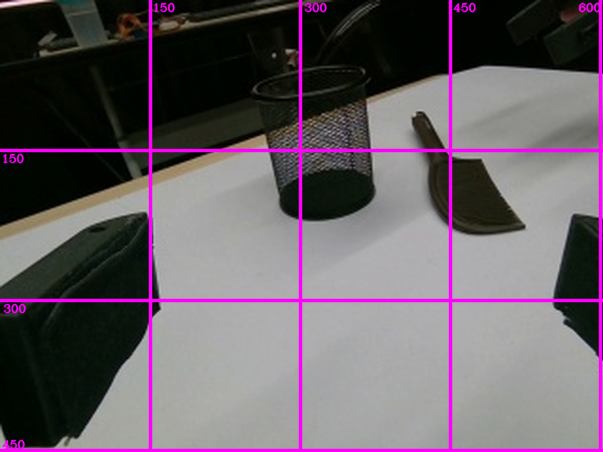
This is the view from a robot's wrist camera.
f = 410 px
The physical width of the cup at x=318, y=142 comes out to 3.0 in.
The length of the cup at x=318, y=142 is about 4.8 in.
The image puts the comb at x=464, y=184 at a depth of 13.0 in.
